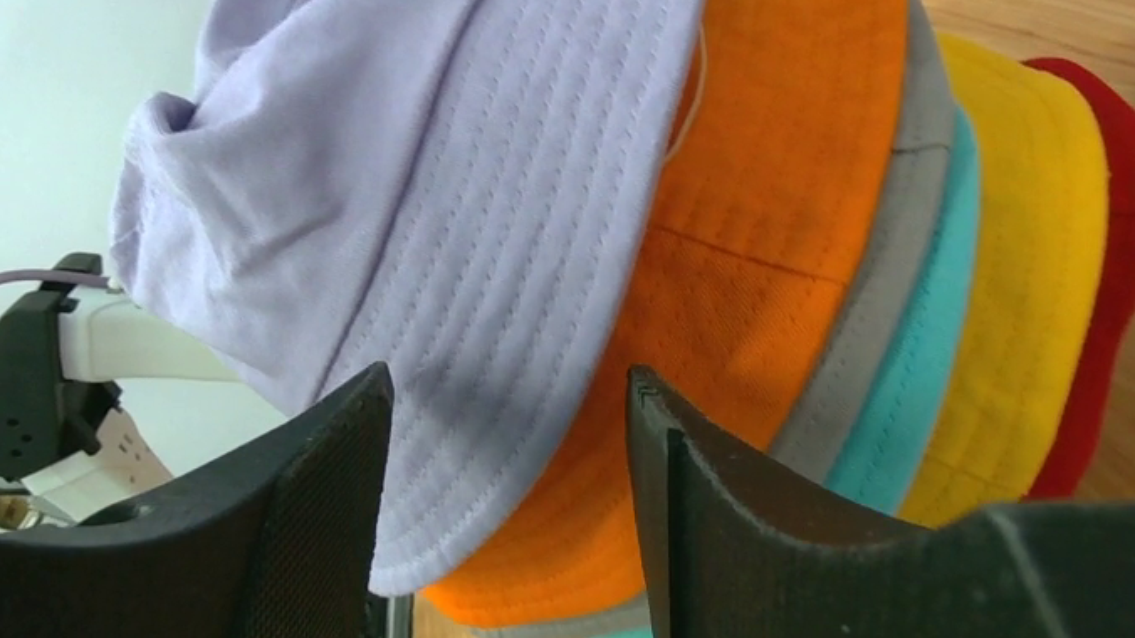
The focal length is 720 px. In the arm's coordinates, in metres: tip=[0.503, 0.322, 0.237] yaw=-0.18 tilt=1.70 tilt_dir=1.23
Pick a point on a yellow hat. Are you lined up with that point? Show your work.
Yellow hat: pixel (1038, 136)
Going straight down, the gripper lands at: (534, 391)
Error right in the picture ≈ 0.102 m
Error up in the picture ≈ 0.050 m
Picture right, in the arm's axes = (cos(yaw), sin(yaw)) = (cos(-0.18), sin(-0.18)) = (0.984, -0.179)
Picture up, in the arm's axes = (-sin(yaw), cos(yaw)) = (0.179, 0.984)
Move = error right × picture right + error up × picture up = 0.102 × (0.984, -0.179) + 0.050 × (0.179, 0.984) = (0.109, 0.031) m
Goal = tip + move = (0.503, 0.322) + (0.109, 0.031) = (0.612, 0.353) m
Distance to move = √(0.109² + 0.031²) = 0.113 m
Lined up (within 0.02 m)? 0.113 ≥ 0.02, so no
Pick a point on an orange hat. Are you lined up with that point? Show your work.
Orange hat: pixel (771, 178)
Going straight down, the gripper lands at: (534, 391)
Error right in the picture ≈ 0.058 m
Error up in the picture ≈ 0.032 m
Picture right, in the arm's axes = (cos(yaw), sin(yaw)) = (cos(-0.18), sin(-0.18)) = (0.984, -0.179)
Picture up, in the arm's axes = (-sin(yaw), cos(yaw)) = (0.179, 0.984)
Move = error right × picture right + error up × picture up = 0.058 × (0.984, -0.179) + 0.032 × (0.179, 0.984) = (0.063, 0.021) m
Goal = tip + move = (0.503, 0.322) + (0.063, 0.021) = (0.566, 0.343) m
Distance to move = √(0.063² + 0.021²) = 0.066 m
Lined up (within 0.02 m)? 0.066 ≥ 0.02, so no
